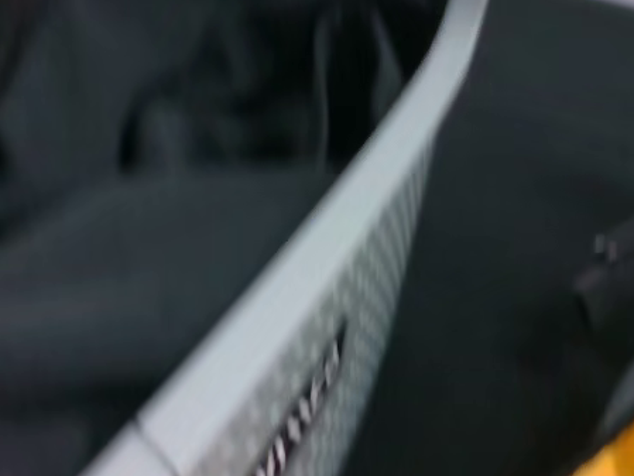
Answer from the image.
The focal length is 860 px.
How far is the point at [405, 20] from me, looking through this camera? Answer in a sentence.
Answer: From where the picture was taken, the point at [405, 20] is about 242 millimeters away.
Please determine how far apart the point at [415, 78] and the point at [405, 20] are. Answer in a sentence.
Answer: As the crow flies, the point at [415, 78] to the point at [405, 20] is 22 millimeters.
how far past the point at [37, 358] is the point at [468, 218], depth-wise
Answer in a sentence.
Answer: The point at [468, 218] sits deeper in the scene than the point at [37, 358], by 342 millimeters.
Tell me the distance between the camera and the point at [415, 78]. Tell me briefly.
Answer: The point at [415, 78] sits 229 millimeters from the camera.
Find the depth of the point at [345, 205]. Answer in a sentence.
Answer: From the viewpoint of this photo, the point at [345, 205] is 175 millimeters away.
What is the depth value of the point at [421, 349]? Answer in a sentence.
Answer: From the lens, the point at [421, 349] is about 379 millimeters away.
